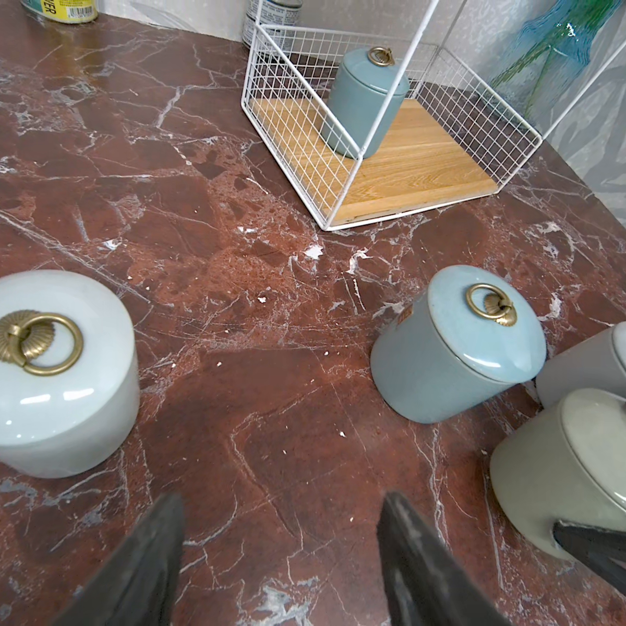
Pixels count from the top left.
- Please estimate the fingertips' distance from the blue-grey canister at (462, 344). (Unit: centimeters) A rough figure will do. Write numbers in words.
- Fifteen centimetres
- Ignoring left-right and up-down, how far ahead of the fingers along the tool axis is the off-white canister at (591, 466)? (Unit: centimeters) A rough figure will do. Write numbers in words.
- Seven centimetres
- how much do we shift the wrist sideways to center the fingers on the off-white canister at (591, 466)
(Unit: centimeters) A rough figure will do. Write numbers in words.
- Right by sixteen centimetres
